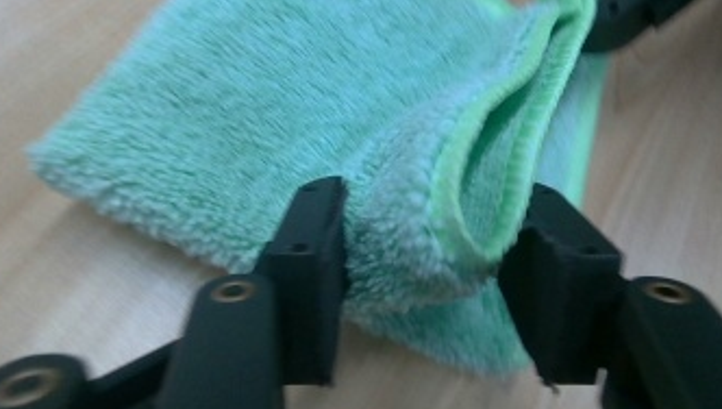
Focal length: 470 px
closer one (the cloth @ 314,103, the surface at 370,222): surface at 370,222
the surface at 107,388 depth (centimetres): 6.6
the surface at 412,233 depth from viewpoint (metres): 0.088
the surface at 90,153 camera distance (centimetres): 10.5
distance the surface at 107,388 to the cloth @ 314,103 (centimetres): 8.9
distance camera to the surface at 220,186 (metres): 0.113
